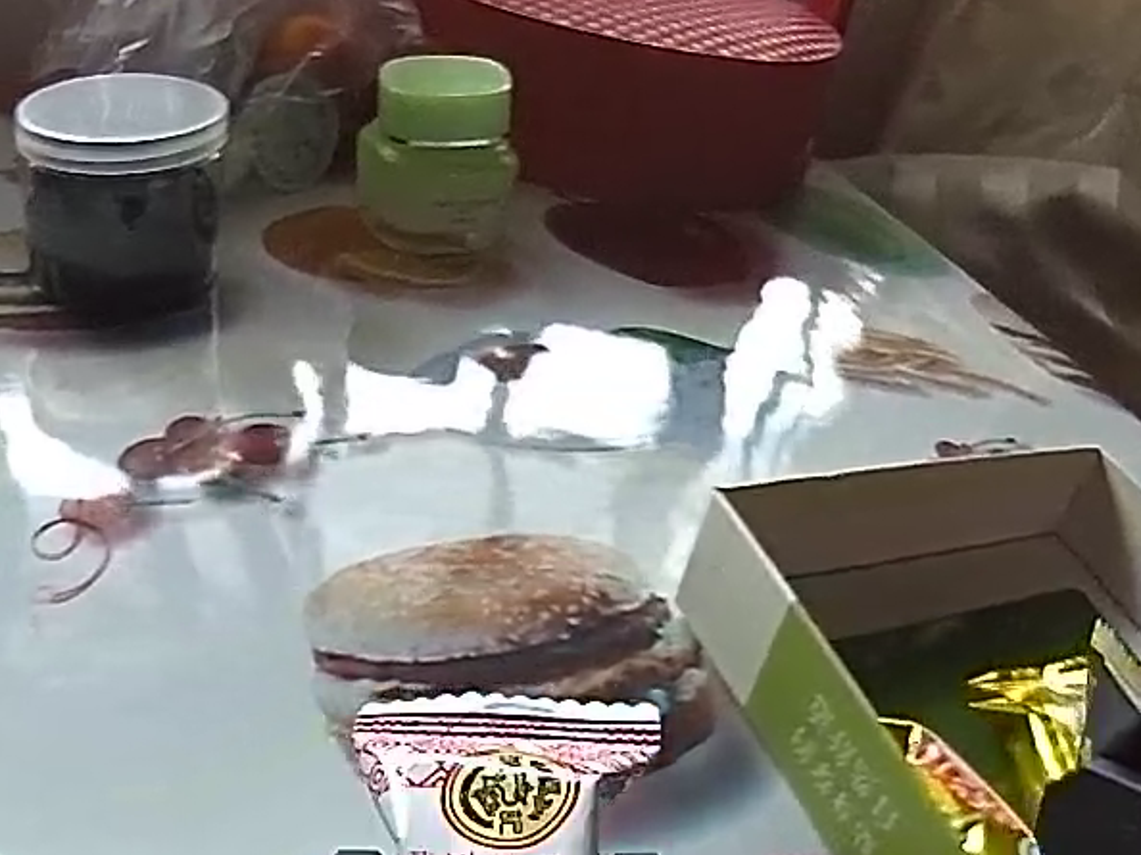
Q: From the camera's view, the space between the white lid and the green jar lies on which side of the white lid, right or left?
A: right
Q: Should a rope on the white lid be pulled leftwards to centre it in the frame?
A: no
